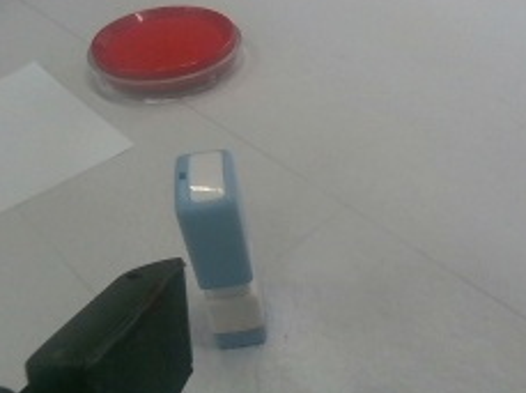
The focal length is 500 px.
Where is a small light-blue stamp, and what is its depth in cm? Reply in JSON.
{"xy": [219, 247], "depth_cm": 12.3}
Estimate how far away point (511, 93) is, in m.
0.252
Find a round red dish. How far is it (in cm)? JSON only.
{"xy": [166, 49], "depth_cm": 26.0}
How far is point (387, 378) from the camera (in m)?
0.151
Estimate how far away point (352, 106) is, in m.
0.244
